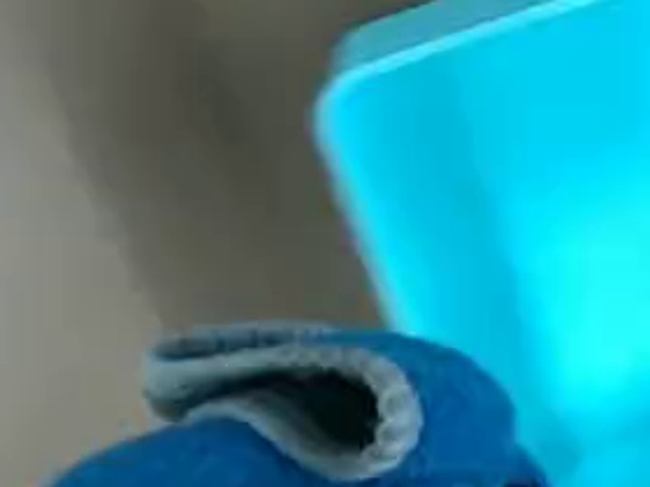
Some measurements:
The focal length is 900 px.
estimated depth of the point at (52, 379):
38.9 cm
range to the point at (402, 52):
24.8 cm
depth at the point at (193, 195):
36.0 cm
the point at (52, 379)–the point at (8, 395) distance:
2.0 cm
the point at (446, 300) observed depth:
36.8 cm
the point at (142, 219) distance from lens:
36.3 cm
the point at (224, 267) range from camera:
37.3 cm
